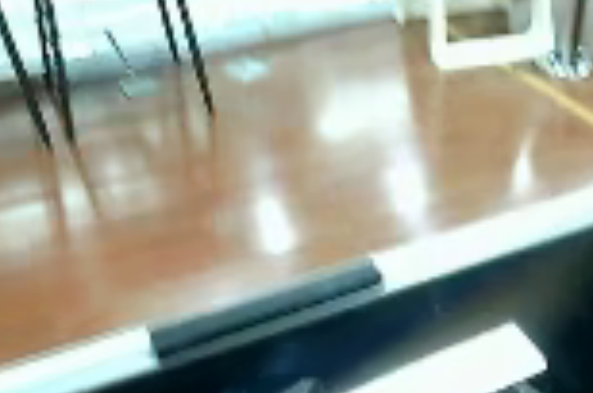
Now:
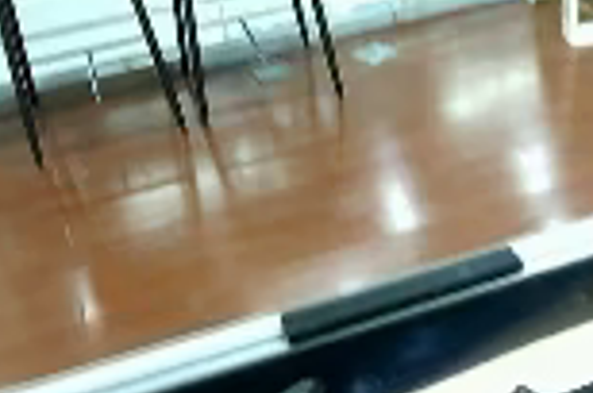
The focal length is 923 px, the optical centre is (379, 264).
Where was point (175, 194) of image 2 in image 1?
[40, 212]
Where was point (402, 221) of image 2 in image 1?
[275, 239]
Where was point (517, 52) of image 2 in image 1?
[388, 71]
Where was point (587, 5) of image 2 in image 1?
[453, 28]
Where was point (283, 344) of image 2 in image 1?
[151, 360]
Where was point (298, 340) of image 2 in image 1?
[167, 356]
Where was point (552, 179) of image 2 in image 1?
[422, 199]
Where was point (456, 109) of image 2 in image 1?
[328, 128]
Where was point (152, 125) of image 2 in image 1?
[14, 140]
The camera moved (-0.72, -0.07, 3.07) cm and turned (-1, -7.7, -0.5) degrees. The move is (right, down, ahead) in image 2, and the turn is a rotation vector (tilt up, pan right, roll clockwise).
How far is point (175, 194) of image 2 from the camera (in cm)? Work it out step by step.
Same point in image 1: (40, 212)
Lens distortion: small
Without the rotation = (40, 212) rotated by (1, 7.7, 0.5) degrees = (175, 196)
Parallax in y = 196 - 194 = 2 px, too small to triangulate
Depth ~ 240.9 cm
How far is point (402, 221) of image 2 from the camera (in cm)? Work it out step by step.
Same point in image 1: (275, 239)
Lens distortion: small
Without the rotation = (275, 239) rotated by (1, 7.7, 0.5) degrees = (400, 223)
Parallax in x = 400 - 402 = -2 px, too small to triangulate
Depth ~ 223.4 cm
